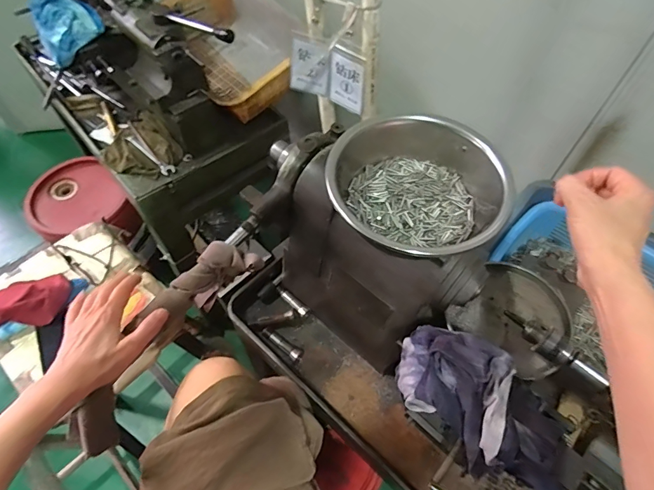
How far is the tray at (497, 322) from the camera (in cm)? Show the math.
Opposite edges: (453, 305), (551, 374)
Real size ≈ 14.9 cm
Size in the image = √((551 − 453)² + (374 − 305)²) = 120 px
Focal length ≈ 410 px
Depth = focal length × real size ÷ size in the image = 410 × 14.9 ÷ 120 = 50.9 cm
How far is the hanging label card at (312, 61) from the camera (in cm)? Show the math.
Opposite edges: (311, 37), (308, 93)
Real size ≈ 8.7 cm
Size in the image = √((311 − 308)² + (93 − 37)²) = 56 px
Depth = focal length × real size ÷ size in the image = 410 × 8.7 ÷ 56 = 63.7 cm
